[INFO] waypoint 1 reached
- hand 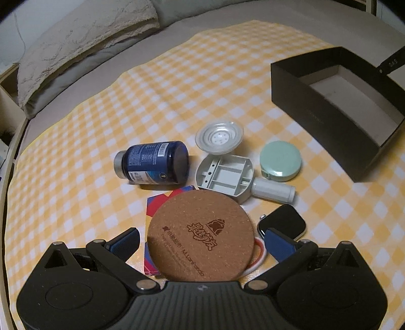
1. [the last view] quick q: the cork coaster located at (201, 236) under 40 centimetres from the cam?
Yes
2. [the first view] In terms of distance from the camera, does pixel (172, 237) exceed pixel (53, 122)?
No
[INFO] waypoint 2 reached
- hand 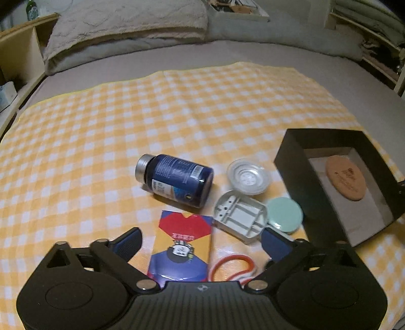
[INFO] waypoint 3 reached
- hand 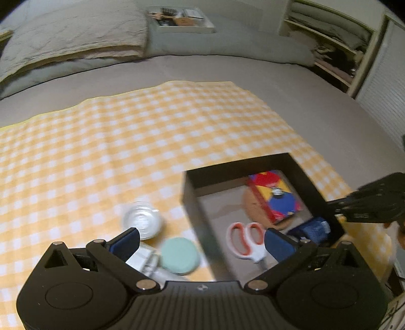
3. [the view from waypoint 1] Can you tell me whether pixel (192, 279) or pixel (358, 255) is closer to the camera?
Pixel (358, 255)
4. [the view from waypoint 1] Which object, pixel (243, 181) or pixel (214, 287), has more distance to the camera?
Pixel (243, 181)
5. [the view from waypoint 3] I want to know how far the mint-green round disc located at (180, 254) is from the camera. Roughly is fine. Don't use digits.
Twenty-three centimetres
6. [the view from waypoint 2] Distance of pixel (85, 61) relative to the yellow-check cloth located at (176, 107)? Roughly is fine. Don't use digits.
Fifty-eight centimetres
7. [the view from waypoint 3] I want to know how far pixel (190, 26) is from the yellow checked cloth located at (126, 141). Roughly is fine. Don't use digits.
Seventy-nine centimetres
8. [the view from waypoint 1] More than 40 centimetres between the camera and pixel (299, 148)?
No
